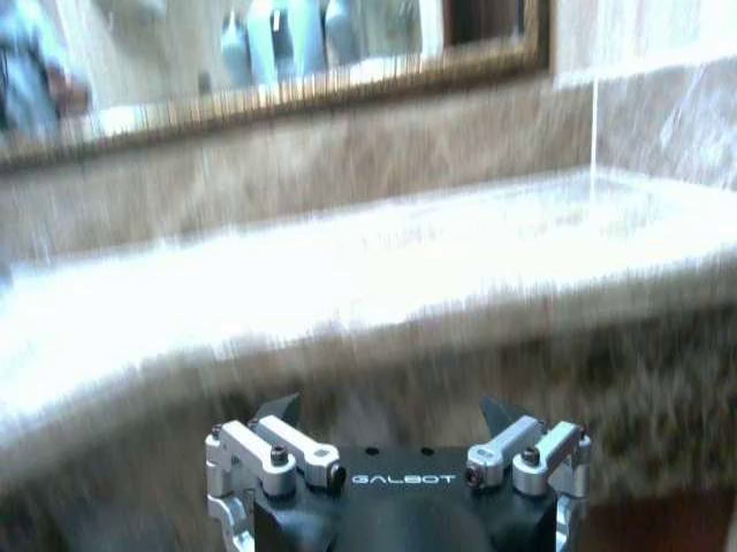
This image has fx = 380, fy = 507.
The depth of point (394, 179) is 670 mm.
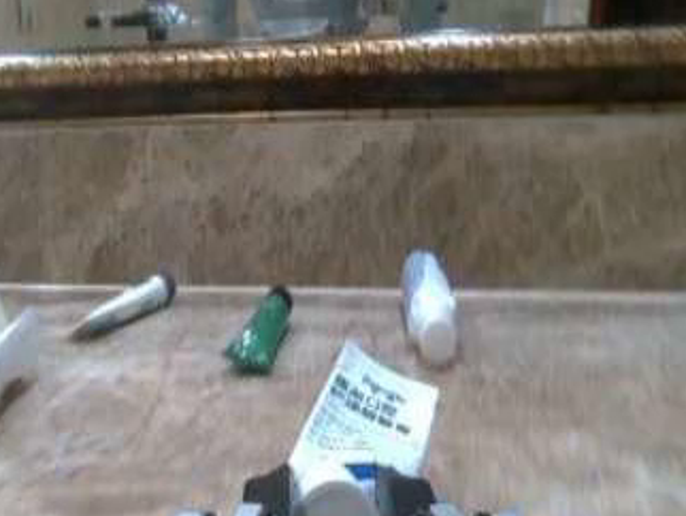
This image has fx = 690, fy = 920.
The depth of point (454, 384) is 477 mm.
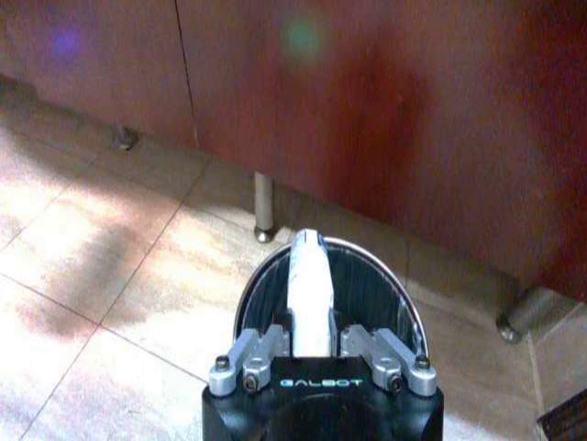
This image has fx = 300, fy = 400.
The depth of point (235, 74) is 515 mm.
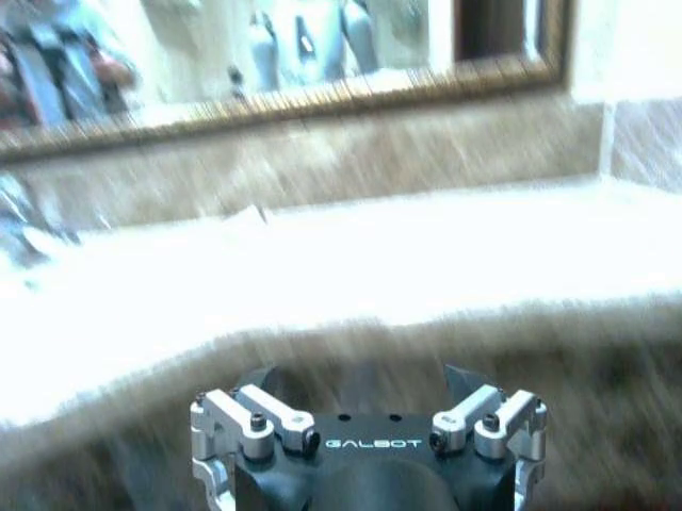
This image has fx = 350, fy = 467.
The depth of point (486, 132) is 649 mm.
